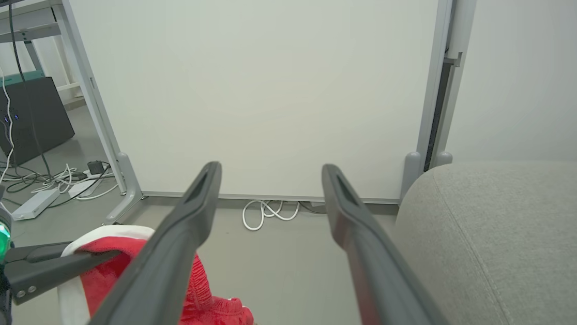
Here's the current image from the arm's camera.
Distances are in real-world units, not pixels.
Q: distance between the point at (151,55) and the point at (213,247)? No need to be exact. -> Approximately 586 millimeters.
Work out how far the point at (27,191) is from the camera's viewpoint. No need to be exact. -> It's 1121 millimeters away.
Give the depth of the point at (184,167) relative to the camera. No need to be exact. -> The point at (184,167) sits about 838 millimeters away.
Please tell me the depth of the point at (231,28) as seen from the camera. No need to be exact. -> I'd estimate 617 millimeters.
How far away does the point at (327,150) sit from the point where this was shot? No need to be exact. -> Roughly 741 millimeters from the viewpoint.
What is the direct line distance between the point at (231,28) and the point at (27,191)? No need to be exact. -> Somewhere around 1344 millimeters.
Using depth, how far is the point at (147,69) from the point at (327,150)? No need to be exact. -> My estimate is 572 millimeters.
